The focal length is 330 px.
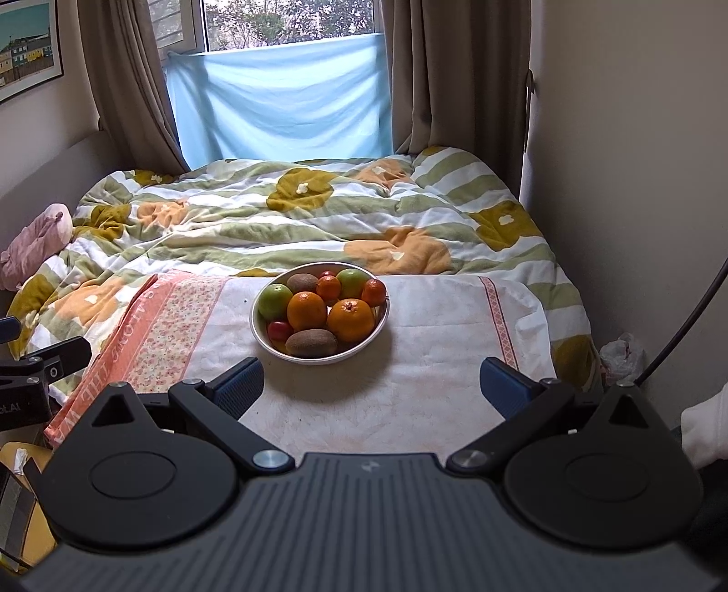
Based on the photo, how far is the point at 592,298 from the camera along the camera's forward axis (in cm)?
94.5

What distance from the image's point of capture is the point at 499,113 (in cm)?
131.6

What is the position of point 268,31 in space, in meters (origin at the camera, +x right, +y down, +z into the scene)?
(-0.491, -1.223, 1.287)

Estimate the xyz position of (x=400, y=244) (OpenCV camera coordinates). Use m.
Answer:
(0.092, -0.103, 0.971)

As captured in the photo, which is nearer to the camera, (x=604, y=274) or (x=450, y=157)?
(x=604, y=274)

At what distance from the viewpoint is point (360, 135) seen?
1611 millimetres

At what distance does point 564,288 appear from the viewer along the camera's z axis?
73.2 cm

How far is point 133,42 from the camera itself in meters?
1.03

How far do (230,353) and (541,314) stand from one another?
1.510 ft

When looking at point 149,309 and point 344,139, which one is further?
point 344,139

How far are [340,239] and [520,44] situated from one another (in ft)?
3.79

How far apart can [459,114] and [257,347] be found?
1241 mm

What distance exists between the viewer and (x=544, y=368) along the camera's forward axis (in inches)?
14.61

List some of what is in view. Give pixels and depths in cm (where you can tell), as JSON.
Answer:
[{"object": "pink plush", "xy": [34, 239]}, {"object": "white bowl", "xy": [260, 335], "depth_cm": 45.2}, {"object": "white cloth", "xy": [428, 355], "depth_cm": 45.0}, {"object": "curtained window", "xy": [282, 91]}, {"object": "floral pink cloth", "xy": [164, 319], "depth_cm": 51.9}, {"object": "striped duvet", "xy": [291, 219], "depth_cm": 109.1}]

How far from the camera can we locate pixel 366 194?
108.6 centimetres

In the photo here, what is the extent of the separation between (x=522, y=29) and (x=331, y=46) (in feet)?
2.88

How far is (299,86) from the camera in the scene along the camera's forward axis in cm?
146.3

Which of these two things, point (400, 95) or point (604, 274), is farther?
point (400, 95)
